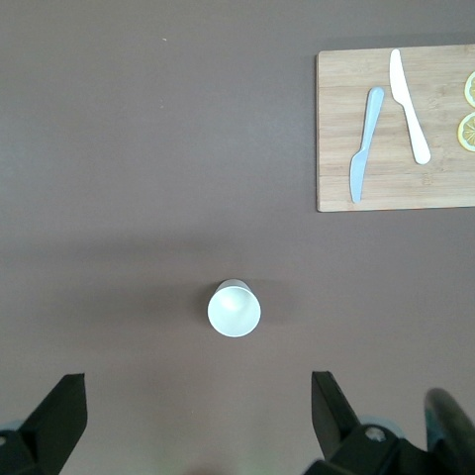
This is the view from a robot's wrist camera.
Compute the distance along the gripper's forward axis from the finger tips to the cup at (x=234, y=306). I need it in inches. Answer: 16.0
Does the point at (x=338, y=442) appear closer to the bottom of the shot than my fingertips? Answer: yes
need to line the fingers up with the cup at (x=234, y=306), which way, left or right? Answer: right
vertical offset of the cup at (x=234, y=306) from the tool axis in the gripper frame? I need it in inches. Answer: down by 3.5
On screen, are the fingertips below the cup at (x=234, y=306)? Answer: yes
